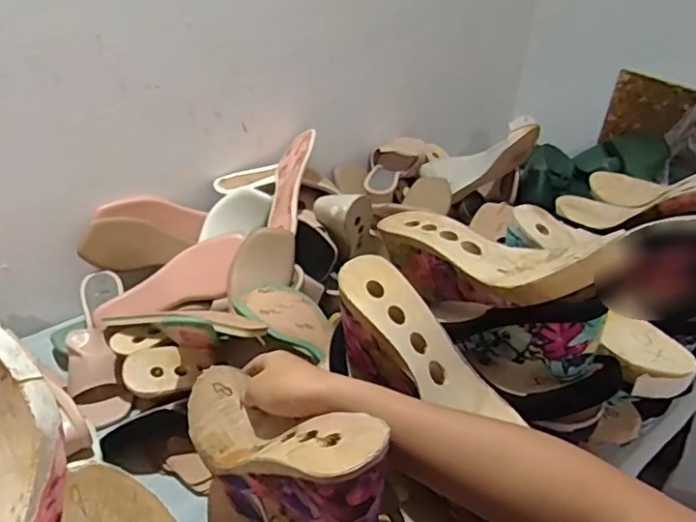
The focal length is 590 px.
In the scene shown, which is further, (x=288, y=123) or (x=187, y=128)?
(x=288, y=123)

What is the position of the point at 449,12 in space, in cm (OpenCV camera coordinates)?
(23.2, -57.2, 134.8)

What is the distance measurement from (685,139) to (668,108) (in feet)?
0.32

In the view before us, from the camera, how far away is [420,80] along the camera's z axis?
144.2cm

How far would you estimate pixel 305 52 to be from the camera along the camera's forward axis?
0.97 m

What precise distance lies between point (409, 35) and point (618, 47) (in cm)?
46.1

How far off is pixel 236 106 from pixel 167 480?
0.55 m

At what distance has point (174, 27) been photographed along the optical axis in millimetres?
807

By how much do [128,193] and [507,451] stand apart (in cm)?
70.1

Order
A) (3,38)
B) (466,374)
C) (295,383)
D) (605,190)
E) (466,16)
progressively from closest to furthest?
(295,383) < (466,374) < (3,38) < (605,190) < (466,16)

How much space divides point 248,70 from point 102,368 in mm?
489

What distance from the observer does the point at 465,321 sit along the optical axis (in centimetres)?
57.6

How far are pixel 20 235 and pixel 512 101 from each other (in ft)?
3.52

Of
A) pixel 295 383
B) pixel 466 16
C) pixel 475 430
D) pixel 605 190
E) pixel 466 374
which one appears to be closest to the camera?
pixel 475 430

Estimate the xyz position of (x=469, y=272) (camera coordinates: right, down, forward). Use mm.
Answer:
(110, 10, 534)

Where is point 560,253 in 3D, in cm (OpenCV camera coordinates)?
(19.4, -0.7, 53.5)

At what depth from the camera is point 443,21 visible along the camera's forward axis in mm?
1364

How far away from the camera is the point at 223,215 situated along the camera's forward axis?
930mm

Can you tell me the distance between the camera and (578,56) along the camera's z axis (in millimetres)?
1255

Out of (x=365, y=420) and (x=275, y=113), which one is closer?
(x=365, y=420)

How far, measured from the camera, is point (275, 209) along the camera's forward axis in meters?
0.91

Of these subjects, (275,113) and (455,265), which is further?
(275,113)

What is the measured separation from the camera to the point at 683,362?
1.815 feet
